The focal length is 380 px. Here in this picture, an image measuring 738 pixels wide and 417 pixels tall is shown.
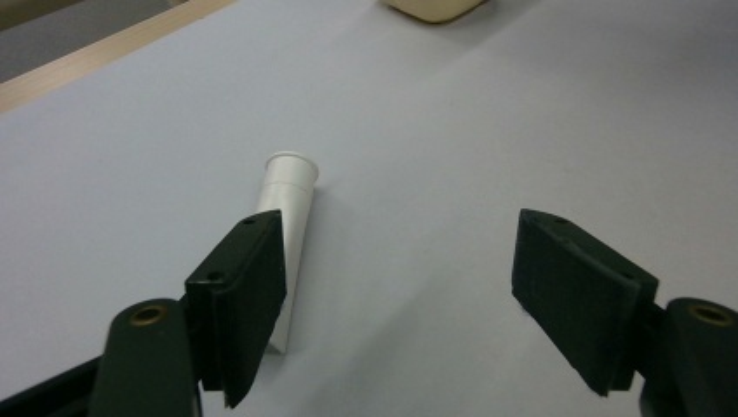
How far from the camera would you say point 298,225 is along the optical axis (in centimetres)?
16.8

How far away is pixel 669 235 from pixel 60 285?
0.283m

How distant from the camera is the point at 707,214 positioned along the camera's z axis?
0.571 feet

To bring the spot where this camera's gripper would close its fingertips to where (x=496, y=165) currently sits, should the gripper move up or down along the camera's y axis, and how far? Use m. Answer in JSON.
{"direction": "up", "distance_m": 0.030}

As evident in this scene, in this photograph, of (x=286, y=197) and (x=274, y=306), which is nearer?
(x=274, y=306)

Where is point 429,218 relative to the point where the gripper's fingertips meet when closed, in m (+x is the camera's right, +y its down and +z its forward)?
(0.020, -0.003, 0.071)

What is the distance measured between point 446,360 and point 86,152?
0.243 m

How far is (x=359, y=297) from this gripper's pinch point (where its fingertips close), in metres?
0.059

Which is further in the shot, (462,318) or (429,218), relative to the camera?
(429,218)

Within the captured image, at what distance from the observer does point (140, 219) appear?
0.197m

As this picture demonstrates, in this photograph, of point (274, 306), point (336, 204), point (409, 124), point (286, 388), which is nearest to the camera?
point (274, 306)

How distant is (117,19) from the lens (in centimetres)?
189.9

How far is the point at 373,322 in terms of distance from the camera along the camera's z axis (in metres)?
0.156

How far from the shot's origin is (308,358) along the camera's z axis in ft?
0.487

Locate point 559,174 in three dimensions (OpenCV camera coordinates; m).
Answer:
(0.099, -0.018, 0.195)

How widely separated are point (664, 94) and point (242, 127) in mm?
258

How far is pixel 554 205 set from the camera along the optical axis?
0.601 ft

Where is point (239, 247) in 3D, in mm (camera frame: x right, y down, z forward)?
(-28, 8, 81)

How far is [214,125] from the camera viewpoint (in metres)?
0.239

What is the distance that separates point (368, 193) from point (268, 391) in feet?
0.333

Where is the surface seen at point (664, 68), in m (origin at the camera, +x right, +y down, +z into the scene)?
(0.190, -0.090, 0.241)

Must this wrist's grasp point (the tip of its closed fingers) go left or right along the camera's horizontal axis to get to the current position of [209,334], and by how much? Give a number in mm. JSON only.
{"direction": "left", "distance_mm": 39}

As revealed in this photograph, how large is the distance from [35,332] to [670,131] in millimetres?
330

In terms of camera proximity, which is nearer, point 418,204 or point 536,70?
point 418,204

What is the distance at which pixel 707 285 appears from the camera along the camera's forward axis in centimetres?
15.4

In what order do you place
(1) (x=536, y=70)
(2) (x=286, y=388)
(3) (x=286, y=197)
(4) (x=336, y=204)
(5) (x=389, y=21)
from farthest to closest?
(5) (x=389, y=21)
(1) (x=536, y=70)
(4) (x=336, y=204)
(3) (x=286, y=197)
(2) (x=286, y=388)

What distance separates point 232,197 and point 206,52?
0.516 ft
